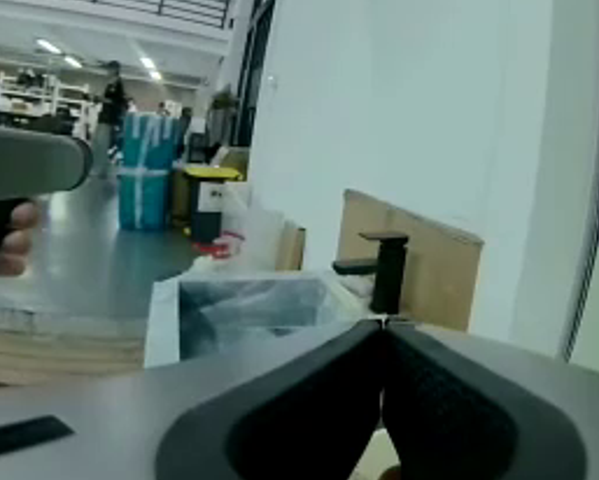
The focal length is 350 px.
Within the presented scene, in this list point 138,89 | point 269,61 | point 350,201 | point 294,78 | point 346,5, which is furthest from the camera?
point 138,89

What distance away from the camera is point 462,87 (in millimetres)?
643

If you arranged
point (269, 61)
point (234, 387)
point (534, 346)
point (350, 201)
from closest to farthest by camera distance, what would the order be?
point (234, 387) → point (534, 346) → point (350, 201) → point (269, 61)

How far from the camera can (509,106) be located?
0.503 metres

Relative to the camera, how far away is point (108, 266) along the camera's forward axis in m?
2.191

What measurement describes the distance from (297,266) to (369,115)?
0.769 m

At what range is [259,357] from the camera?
9.2 centimetres

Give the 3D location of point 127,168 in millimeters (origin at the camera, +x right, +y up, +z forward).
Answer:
(-1333, 485, 2648)

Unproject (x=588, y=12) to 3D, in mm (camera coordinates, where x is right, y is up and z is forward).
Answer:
(530, 404, 412)

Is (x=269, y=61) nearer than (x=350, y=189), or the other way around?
(x=350, y=189)

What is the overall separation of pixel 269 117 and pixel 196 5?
4.874 m

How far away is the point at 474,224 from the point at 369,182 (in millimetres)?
440

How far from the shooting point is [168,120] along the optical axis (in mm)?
2650

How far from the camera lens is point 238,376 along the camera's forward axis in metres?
0.083

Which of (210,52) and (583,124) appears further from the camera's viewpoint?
(210,52)

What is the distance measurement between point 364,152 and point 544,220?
2.129 feet

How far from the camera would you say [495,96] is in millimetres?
560

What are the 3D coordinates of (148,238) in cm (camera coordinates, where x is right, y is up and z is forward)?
(-114.6, -2.1, 272.4)

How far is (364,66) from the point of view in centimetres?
106.4

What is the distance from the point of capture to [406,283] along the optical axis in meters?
0.802

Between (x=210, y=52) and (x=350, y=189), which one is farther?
(x=210, y=52)

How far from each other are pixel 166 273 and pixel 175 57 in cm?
495.9

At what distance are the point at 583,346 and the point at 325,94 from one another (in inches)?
49.67
